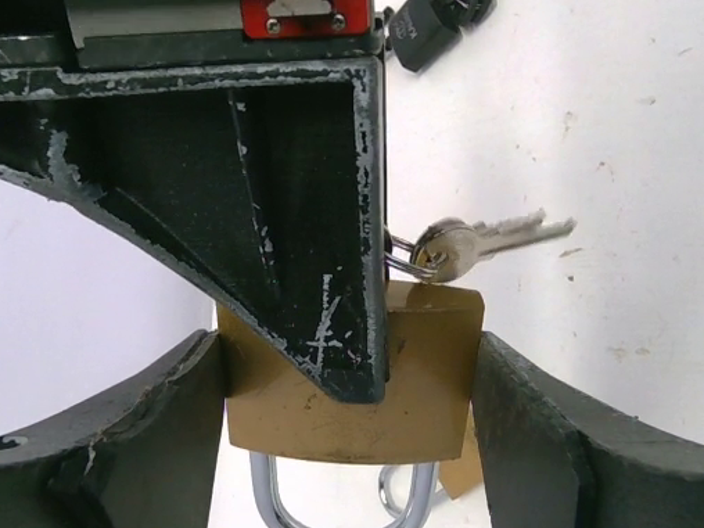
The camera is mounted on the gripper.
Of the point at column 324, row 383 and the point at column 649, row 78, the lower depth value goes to the point at column 324, row 383.
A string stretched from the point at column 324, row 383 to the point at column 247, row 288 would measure 2.9 cm.
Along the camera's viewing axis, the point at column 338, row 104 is 9.4 cm out.
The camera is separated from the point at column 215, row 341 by 13.0 cm.
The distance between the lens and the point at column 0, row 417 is 55.9 cm.
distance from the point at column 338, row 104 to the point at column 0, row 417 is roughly 62.1 cm
